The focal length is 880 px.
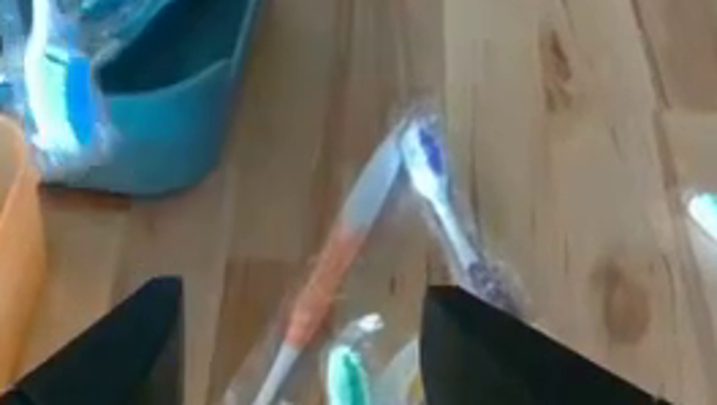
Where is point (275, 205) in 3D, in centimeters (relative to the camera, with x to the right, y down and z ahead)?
(-3.6, 0.1, 37.1)

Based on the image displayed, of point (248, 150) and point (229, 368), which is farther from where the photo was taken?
point (248, 150)

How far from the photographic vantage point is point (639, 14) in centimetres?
44.4

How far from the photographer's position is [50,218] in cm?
36.0

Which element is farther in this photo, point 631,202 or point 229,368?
point 631,202

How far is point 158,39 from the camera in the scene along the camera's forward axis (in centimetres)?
40.5

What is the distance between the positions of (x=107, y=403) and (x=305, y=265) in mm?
284

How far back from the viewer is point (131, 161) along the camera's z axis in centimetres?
33.7

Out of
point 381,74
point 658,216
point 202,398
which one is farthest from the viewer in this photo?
point 381,74

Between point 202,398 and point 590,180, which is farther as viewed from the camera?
point 590,180

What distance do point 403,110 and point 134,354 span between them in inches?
13.01

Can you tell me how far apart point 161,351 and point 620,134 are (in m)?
0.345

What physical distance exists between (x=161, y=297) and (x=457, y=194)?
0.921 ft

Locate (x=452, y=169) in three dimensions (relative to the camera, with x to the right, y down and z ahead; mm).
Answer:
(37, -14, 378)

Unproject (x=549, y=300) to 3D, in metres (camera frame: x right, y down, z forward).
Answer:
(0.071, 0.037, 0.349)

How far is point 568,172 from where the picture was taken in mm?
386

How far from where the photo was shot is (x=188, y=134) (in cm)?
33.1

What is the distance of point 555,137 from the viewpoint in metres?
0.397

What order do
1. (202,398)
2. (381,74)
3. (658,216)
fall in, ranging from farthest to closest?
(381,74) → (658,216) → (202,398)

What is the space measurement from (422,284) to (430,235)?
0.022 m

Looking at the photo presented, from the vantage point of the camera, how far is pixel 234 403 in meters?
0.311

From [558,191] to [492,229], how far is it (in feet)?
0.114

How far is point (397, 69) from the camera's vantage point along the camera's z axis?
41.9cm
